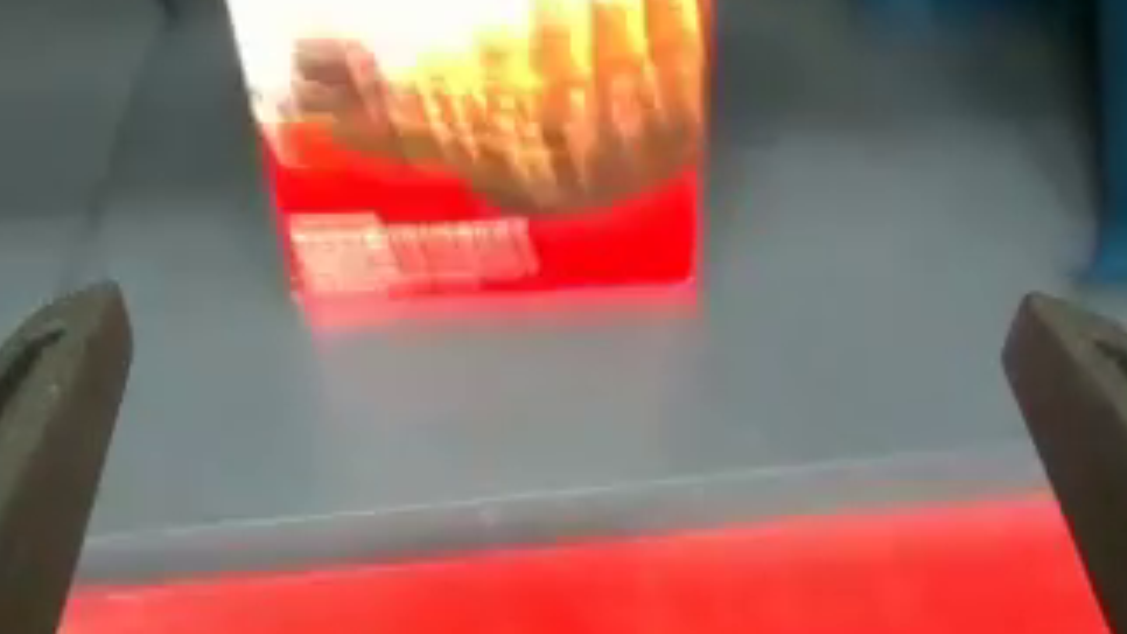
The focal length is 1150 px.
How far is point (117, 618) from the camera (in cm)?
22.7
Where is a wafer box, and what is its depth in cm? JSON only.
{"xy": [449, 12], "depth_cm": 23.2}
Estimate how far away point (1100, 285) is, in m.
0.255
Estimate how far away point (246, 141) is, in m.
0.357
